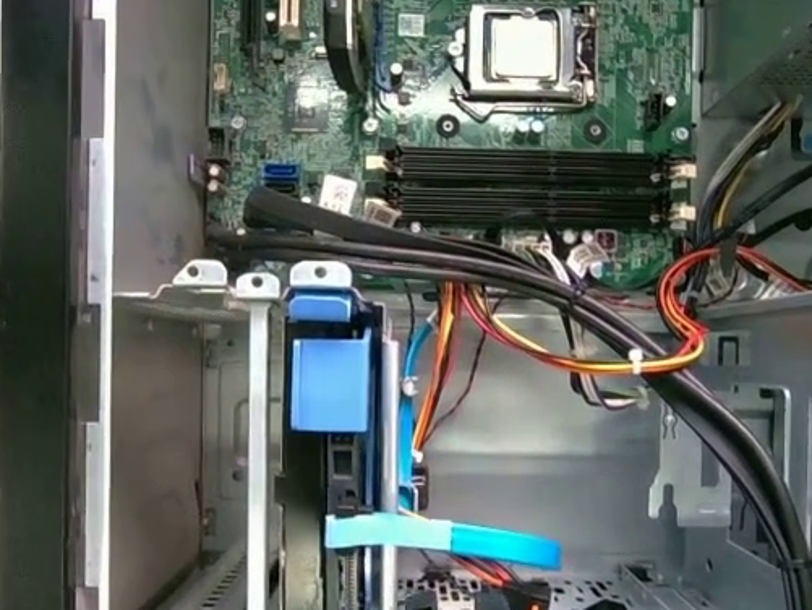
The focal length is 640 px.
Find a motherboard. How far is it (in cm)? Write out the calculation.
Position in the image: (509, 107)
Opposite edges: (209, 129), (691, 129)
Span in pixels = 691 - 209 = 482 px
Real span ~ 24.1 cm
Distance from the camera = focal length * real span / span in pixels = 640 * 24.1 / 482 = 32.0 cm
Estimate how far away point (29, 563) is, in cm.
16.5
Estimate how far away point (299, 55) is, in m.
0.32
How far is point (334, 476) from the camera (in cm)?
18.8
